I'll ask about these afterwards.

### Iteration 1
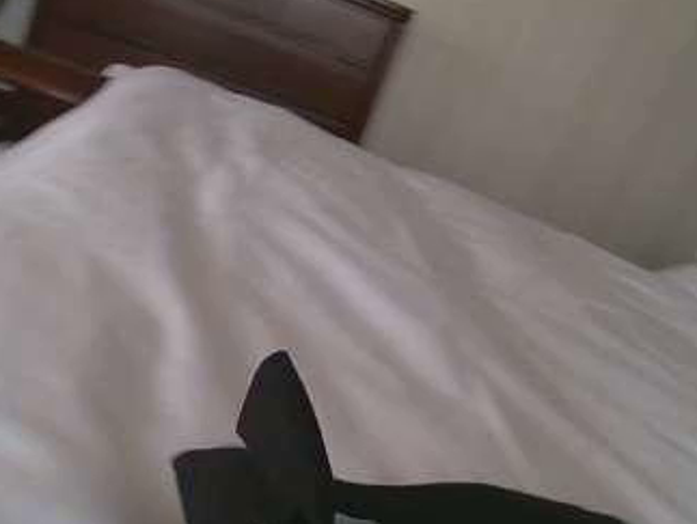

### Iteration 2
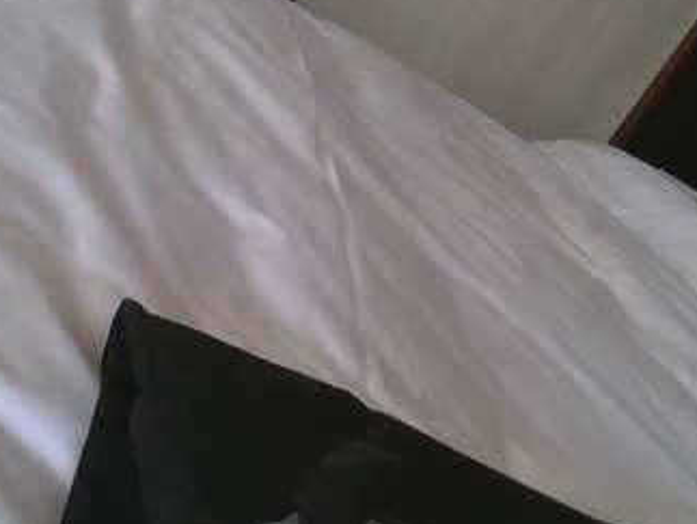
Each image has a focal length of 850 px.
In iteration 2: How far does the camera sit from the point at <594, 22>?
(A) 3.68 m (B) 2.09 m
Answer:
A

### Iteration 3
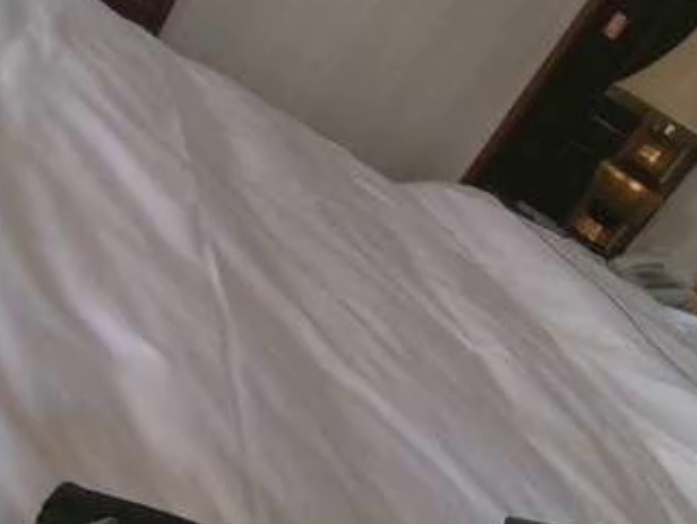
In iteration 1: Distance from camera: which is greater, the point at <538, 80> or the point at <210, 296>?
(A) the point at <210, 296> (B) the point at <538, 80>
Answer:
B
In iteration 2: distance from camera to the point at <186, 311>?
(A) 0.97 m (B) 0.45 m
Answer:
B
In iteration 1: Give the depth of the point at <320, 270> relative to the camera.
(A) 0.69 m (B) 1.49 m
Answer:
A
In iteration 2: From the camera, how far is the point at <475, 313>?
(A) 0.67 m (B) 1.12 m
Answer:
A
